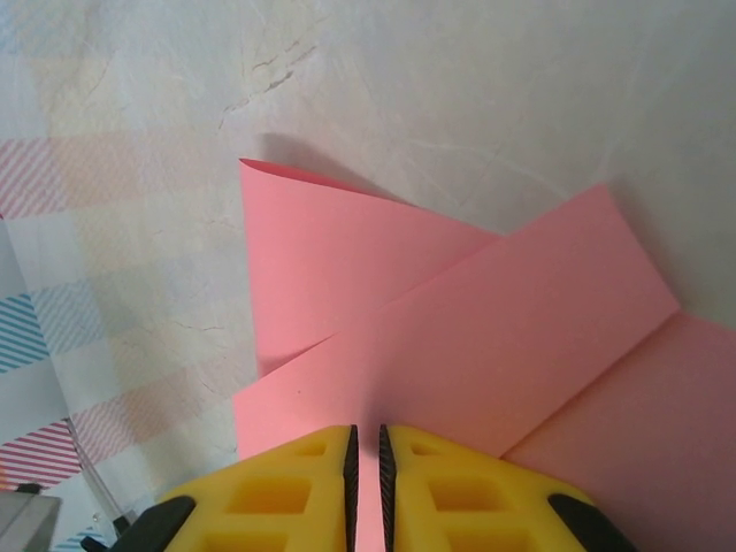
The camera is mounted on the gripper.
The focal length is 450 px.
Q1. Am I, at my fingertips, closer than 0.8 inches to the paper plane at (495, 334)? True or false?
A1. false

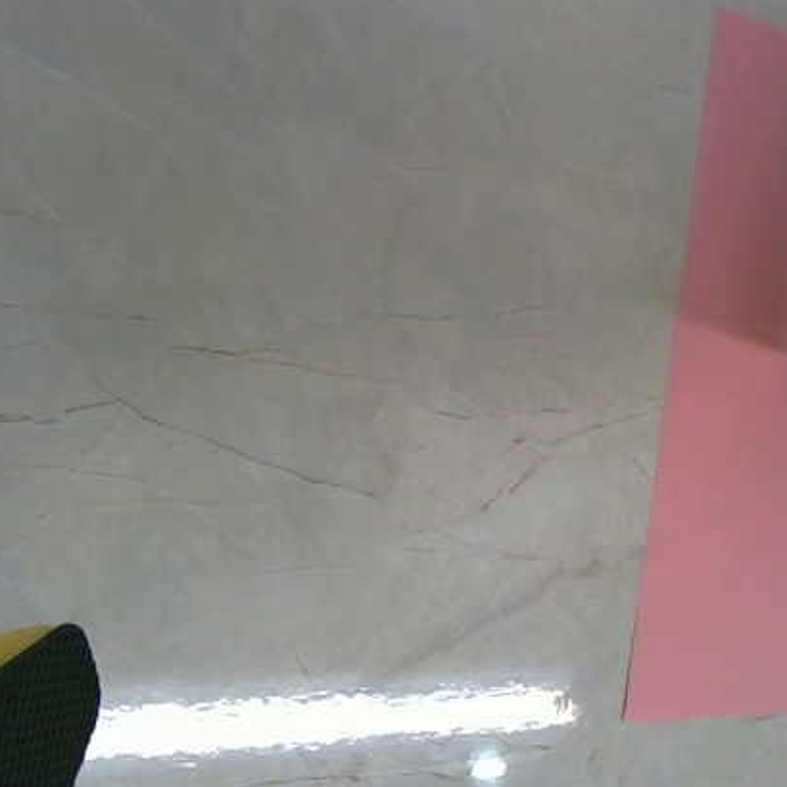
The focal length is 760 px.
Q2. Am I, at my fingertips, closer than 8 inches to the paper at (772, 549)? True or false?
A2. true

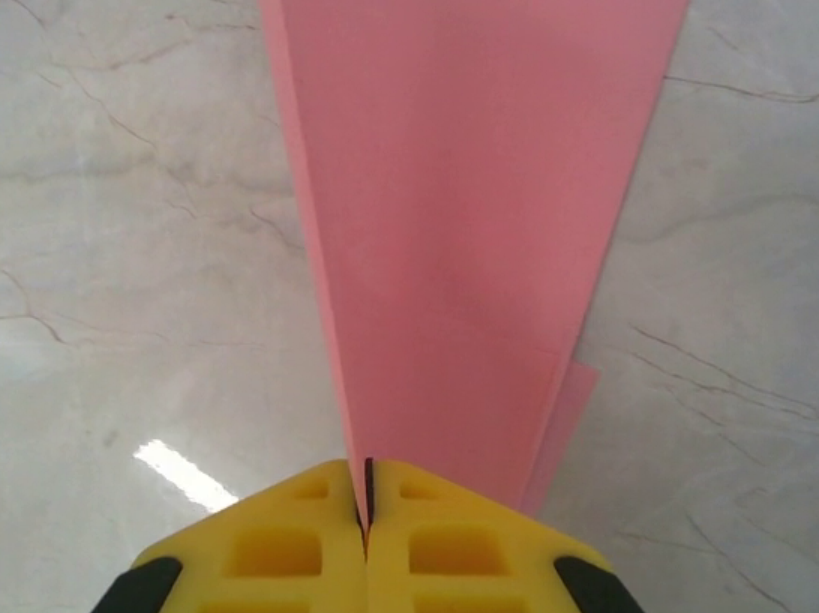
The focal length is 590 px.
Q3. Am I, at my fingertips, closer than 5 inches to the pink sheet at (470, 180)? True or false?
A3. true

